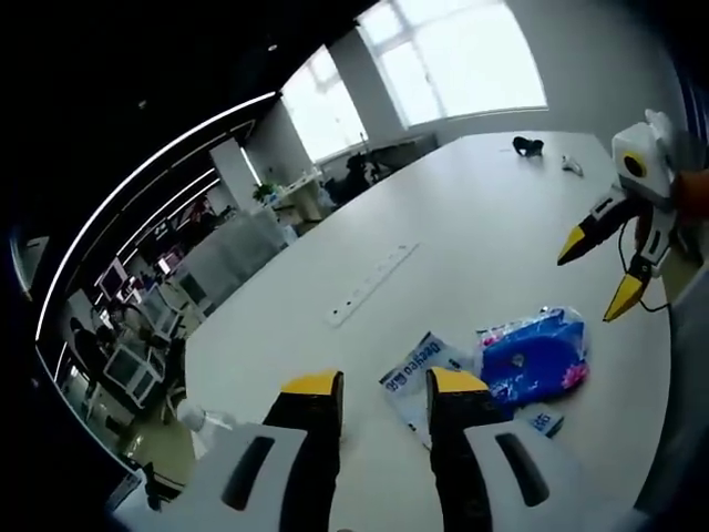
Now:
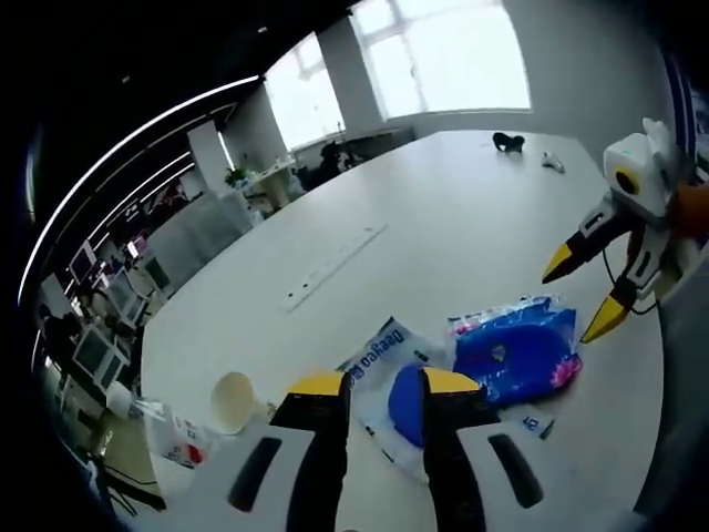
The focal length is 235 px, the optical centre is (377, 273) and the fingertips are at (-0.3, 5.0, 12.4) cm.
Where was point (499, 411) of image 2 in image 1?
[516, 410]
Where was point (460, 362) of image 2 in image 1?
[486, 369]
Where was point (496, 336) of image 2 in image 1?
[517, 346]
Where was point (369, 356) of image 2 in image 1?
[411, 365]
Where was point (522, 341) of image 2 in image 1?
[538, 350]
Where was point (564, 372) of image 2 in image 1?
[573, 376]
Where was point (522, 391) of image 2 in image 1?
[536, 392]
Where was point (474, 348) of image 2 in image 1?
[498, 357]
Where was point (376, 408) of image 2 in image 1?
[416, 408]
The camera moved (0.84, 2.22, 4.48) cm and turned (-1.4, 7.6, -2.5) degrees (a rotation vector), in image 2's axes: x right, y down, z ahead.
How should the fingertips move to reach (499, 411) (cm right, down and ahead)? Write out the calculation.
In image 1: (516, 410)
Lens distortion: too large to triangulate
Depth ≈ 16.9 cm
Right of the camera ≈ 11.2 cm
Down from the camera ≈ 12.8 cm
From the fingertips = (right, down, depth) - fingertips = (11.2, 12.8, 16.9) - (-0.3, 5.0, 12.4) = (11.5, 7.8, 4.5) cm
Would closing now pinch that exact spot? no
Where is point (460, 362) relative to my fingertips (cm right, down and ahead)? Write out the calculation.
In image 1: (486, 369)
Lens distortion: too large to triangulate
Depth ≈ 19.0 cm
Right of the camera ≈ 7.4 cm
Down from the camera ≈ 8.0 cm
From the fingertips = (right, down, depth) - fingertips = (7.4, 8.0, 19.0) - (-0.3, 5.0, 12.4) = (7.7, 3.0, 6.6) cm
Would closing now pinch that exact spot? no
